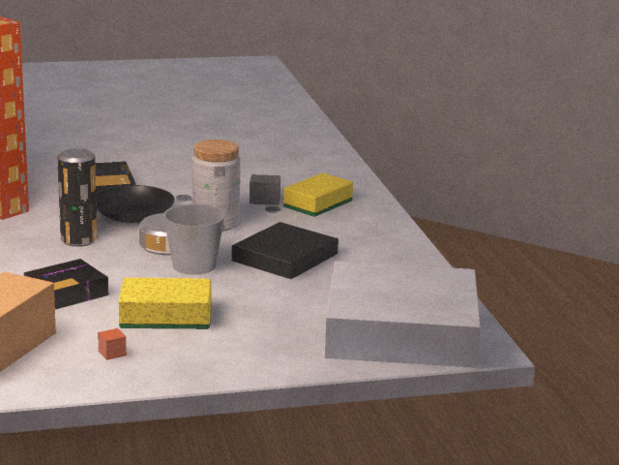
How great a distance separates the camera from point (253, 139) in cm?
243.9

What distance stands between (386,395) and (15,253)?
2.020 ft

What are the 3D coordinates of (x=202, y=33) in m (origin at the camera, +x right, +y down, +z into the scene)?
(-0.359, -0.668, 4.556)

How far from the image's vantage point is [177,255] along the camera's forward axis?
1.867 metres

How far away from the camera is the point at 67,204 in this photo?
6.330 ft

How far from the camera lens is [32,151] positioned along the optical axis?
2340 mm

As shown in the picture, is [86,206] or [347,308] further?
[86,206]

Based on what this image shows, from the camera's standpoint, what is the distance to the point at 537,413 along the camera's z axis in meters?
3.193

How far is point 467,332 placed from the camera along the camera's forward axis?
162.8 centimetres

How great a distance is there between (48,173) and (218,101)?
1.690 feet

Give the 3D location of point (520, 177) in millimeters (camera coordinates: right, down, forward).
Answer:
(643, -166, 4122)

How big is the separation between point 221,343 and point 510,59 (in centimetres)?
252.5

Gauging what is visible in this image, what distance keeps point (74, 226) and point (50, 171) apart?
33.5cm

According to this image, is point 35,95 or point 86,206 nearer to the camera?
point 86,206

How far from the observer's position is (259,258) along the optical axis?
6.207 ft

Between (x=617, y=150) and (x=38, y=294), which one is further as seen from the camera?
(x=617, y=150)

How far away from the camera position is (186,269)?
6.145 feet
